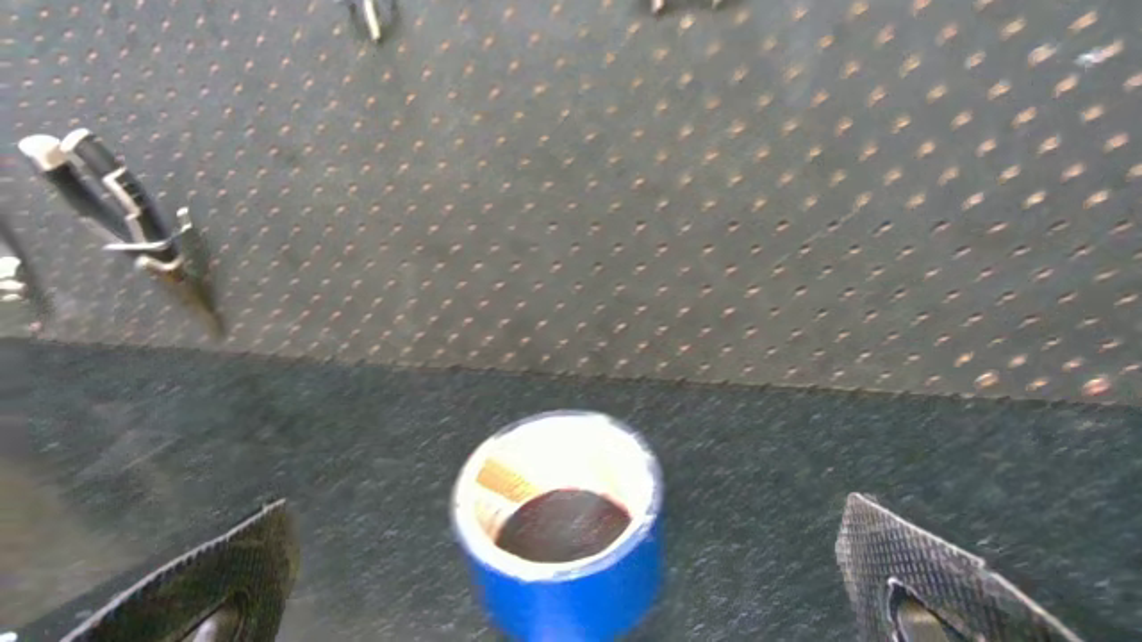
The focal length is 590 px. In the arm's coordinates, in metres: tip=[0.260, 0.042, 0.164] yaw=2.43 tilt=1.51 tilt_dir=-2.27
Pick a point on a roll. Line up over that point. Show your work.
Roll: at (557, 525)
Spot straight below the gripper: below the image
Offset right in the image ≈ -0.024 m
Offset up in the image ≈ 0.129 m
Image right, in the arm's axes = (cos(yaw), sin(yaw)) = (cos(2.43), sin(2.43)) = (-0.757, 0.653)
Image up, in the arm's axes = (-sin(yaw), cos(yaw)) = (-0.653, -0.757)
Move = offset right * image right + offset up * image up = -0.024 * (-0.757, 0.653) + 0.129 * (-0.653, -0.757) = (-0.066, -0.113) m
New position = tip + move = (0.260, 0.042) + (-0.066, -0.113) = (0.194, -0.071) m
Length of the move = sqrt((-0.066)^2 + (-0.113)^2) = 0.131 m
Lined up before moving (within 0.02 m)? 0.131 >= 0.02, so no
